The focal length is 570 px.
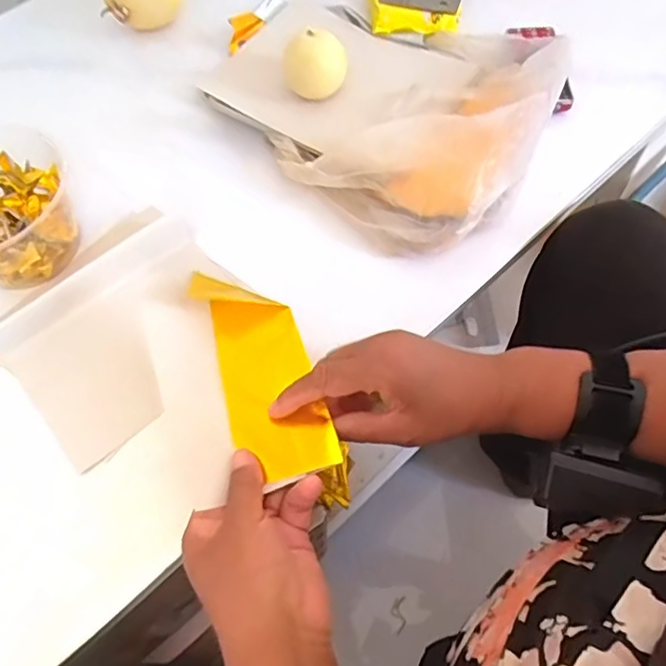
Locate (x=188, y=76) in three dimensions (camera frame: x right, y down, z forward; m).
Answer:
(-0.154, -0.274, 0.612)

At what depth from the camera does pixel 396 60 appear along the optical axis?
0.585m

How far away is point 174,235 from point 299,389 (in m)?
0.218

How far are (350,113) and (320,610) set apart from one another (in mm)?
435

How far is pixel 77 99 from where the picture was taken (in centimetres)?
61.3

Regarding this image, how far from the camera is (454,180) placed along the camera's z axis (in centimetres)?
46.8

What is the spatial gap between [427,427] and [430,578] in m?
0.897

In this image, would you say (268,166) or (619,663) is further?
(268,166)

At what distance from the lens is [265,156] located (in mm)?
559

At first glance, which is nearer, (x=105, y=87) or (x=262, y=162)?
(x=262, y=162)

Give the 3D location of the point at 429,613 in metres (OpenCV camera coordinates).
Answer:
(0.192, 0.559, 1.141)

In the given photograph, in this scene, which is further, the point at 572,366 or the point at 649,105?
the point at 649,105

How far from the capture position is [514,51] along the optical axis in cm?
54.3

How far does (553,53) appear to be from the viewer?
0.487 meters

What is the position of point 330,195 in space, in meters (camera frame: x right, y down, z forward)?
(-0.002, -0.124, 0.518)

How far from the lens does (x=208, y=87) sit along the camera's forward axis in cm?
59.1

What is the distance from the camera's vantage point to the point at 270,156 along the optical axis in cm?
55.6

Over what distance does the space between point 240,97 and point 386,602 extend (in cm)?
97.7

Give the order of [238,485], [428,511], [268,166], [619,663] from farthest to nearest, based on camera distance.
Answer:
[428,511] → [268,166] → [238,485] → [619,663]

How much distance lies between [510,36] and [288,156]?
0.812 ft

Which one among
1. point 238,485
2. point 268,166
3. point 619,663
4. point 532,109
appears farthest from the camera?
point 268,166

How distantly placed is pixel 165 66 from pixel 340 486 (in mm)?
523

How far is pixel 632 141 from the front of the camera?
2.100ft
